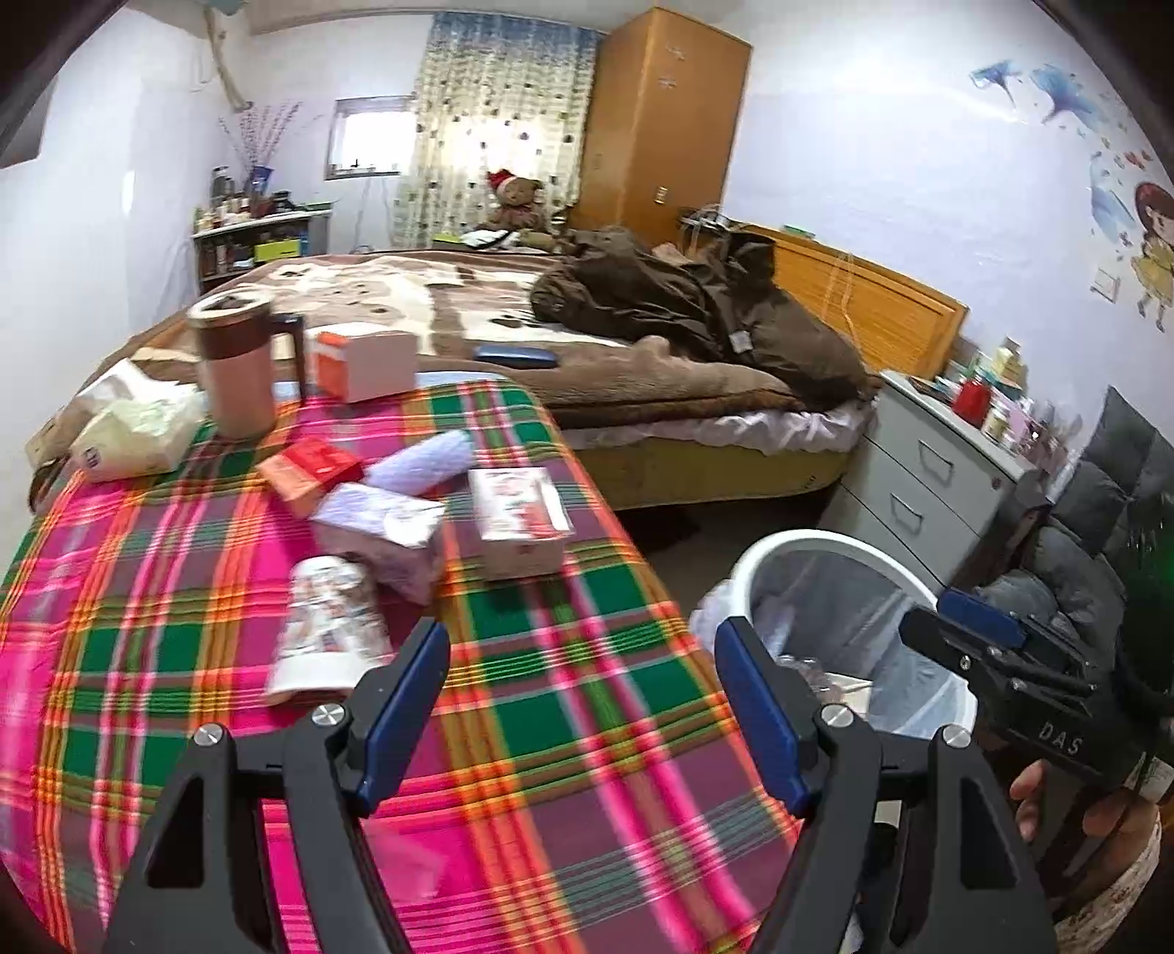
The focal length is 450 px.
A crop window starts centred on the image; to move it farther from the white trash bin @ (821, 594), should it slide right or left? Format: JSON
=> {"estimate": "left"}
If this image were split down the middle into two tiles, which tile would hold the part of the white trash bin @ (821, 594), right or left? Format: JSON
=> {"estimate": "right"}
